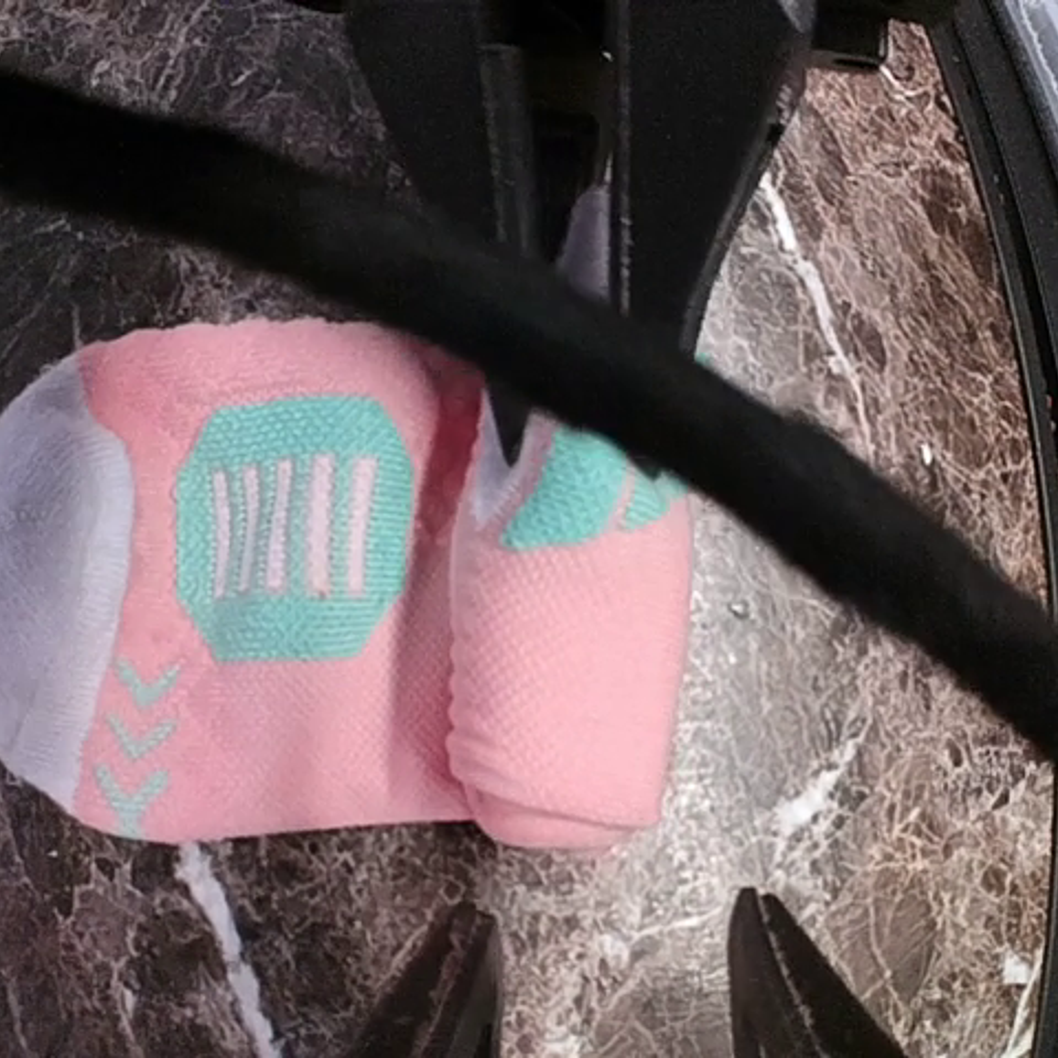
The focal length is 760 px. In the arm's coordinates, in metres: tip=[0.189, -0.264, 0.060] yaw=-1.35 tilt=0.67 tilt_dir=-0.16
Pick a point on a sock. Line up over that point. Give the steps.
Sock: at (203, 545)
Where the gripper would land: (545, 857)
Error right in the picture: about -0.062 m
Error up in the picture: about 0.056 m
Picture right, in the arm's axes = (cos(yaw), sin(yaw)) = (cos(-1.35), sin(-1.35)) = (0.219, -0.976)
Picture up, in the arm's axes = (-sin(yaw), cos(yaw)) = (0.976, 0.219)
Move = error right * picture right + error up * picture up = -0.062 * (0.219, -0.976) + 0.056 * (0.976, 0.219) = (0.041, 0.073) m
Goal = tip + move = (0.189, -0.264) + (0.041, 0.073) = (0.230, -0.191) m
Distance to move = sqrt(0.041^2 + 0.073^2) = 0.084 m
Already lined up (within 0.02 m)? 0.084 >= 0.02, so no
